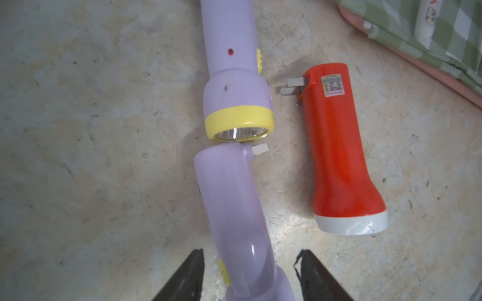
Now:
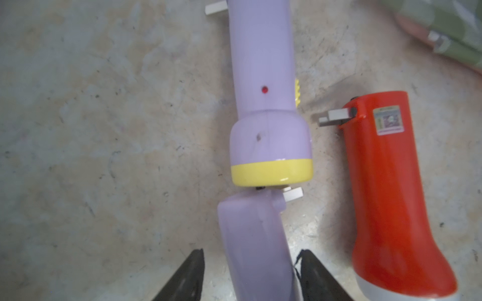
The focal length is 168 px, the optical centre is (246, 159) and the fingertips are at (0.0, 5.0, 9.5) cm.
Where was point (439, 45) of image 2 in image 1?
[371, 32]
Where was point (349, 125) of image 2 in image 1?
[305, 92]
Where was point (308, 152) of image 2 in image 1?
[269, 105]
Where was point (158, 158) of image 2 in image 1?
[137, 122]
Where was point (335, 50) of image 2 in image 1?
[293, 34]
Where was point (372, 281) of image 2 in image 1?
[326, 214]
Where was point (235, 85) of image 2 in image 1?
[206, 50]
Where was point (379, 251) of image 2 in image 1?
[331, 191]
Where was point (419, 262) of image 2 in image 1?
[357, 193]
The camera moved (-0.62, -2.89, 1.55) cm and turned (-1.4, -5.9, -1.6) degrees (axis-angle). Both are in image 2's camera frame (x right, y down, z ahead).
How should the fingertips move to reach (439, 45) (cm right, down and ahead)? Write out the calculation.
Same point in image 1: (371, 32)
Lens distortion: small
Corrected for the turn = (371, 32) rotated by (1.4, 5.9, 1.6) degrees = (407, 18)
Shift in x = 407 - 439 = -32 px
Pixels from centre = 407 - 246 = 161 px
Depth = (focal length * move right - pixels from centre * move ahead) / shift = (168 * (-0.62) - 161 * 1.55) / (-32) = (-104.16 - 249.55) / (-32) = -353.71 / (-32) = 11.1 cm
Right of the camera ~ 12.7 cm
Down from the camera ~ -7.1 cm
Offset = (right, down, depth) - fingertips = (12.7, -7.1, 11.1) - (0.0, 5.0, 9.5) = (12.7, -12.1, 1.6) cm
Between the fingers? no
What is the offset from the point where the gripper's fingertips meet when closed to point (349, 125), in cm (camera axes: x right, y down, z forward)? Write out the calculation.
Same point in image 1: (305, 92)
Lens distortion: small, but non-square pixels can throw off triangulation
Depth ~ 10.5 cm
Right of the camera = (x - centre x) * depth / focal length = (349 - 246) * 10.5 / 168 = 6.4 cm
Down from the camera = (y - centre y) * depth / focal length = (125 - 159) * 10.5 / 168 = -2.1 cm
Offset = (right, down, depth) - fingertips = (6.4, -2.1, 10.5) - (0.0, 5.0, 9.5) = (6.4, -7.1, 1.0) cm
Between the fingers? no
